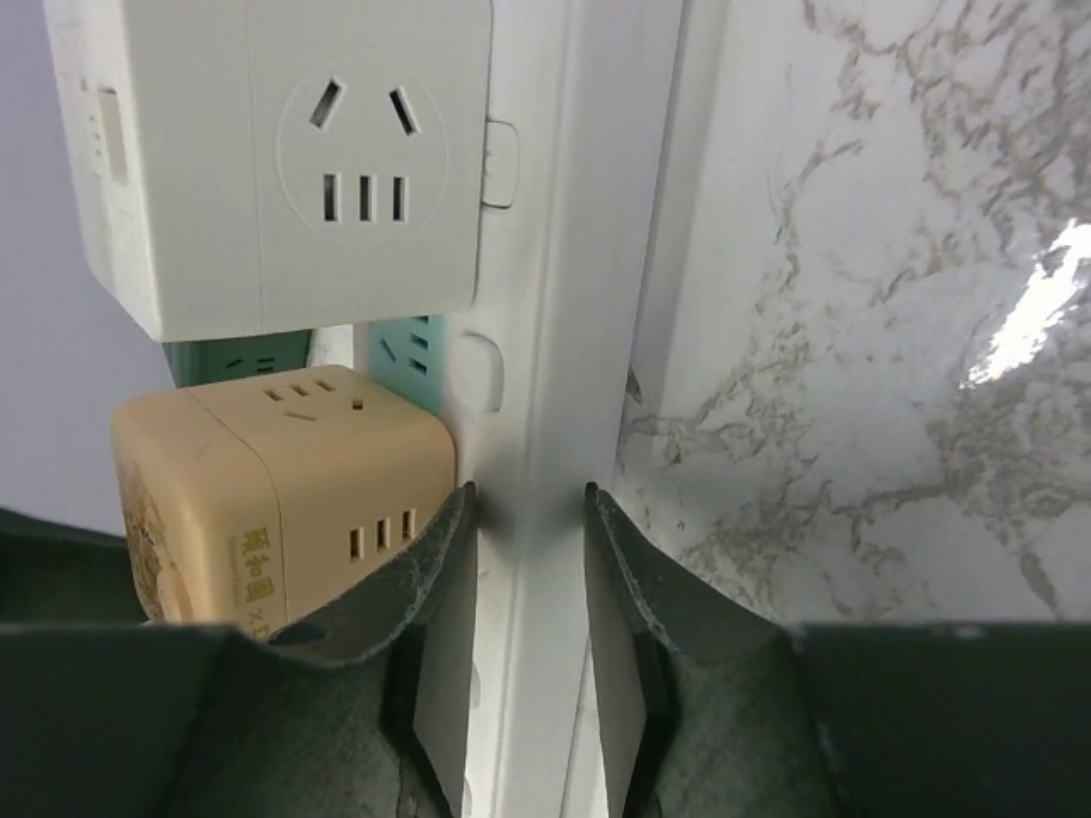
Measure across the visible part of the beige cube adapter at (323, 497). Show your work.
True span ≈ 7.6 cm
Opposite edges: (126, 528), (454, 477)
Apparent span = sqrt((454 - 126)^2 + (528 - 477)^2) = 332 px
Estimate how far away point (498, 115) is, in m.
0.122
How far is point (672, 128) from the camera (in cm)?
12.8
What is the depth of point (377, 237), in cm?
12.0
